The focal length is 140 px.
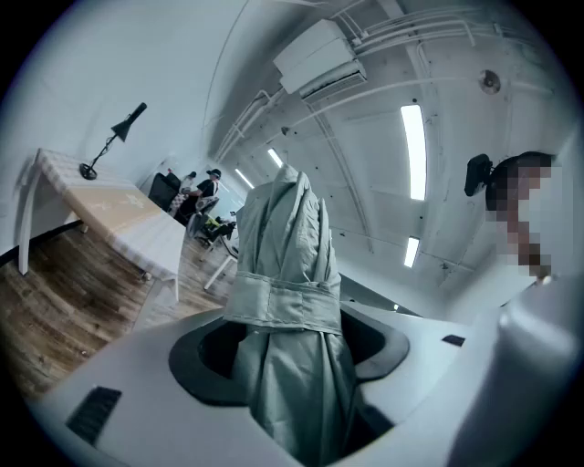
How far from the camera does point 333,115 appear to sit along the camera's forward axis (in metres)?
1.758

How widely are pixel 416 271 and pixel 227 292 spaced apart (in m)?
5.245

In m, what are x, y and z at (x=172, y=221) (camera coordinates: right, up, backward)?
(-1.110, 0.125, -1.049)

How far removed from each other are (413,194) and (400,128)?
94.7cm

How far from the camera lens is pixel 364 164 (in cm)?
221.0

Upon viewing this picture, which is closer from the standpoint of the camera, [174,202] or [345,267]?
[174,202]

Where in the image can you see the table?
(109,214)

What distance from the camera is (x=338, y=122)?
5.994ft

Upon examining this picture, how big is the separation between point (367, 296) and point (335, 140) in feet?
15.007

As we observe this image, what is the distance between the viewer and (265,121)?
2.980 metres

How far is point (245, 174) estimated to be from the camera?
17.746ft

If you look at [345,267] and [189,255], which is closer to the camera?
[189,255]

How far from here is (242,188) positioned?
543.9 centimetres

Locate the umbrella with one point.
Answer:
(286, 265)

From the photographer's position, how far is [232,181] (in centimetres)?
523.3

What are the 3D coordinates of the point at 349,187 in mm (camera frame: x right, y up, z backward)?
(1294, 1052, -2845)

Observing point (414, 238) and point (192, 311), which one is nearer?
point (192, 311)

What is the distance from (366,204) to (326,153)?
1500mm

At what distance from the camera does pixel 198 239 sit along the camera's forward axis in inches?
149.83
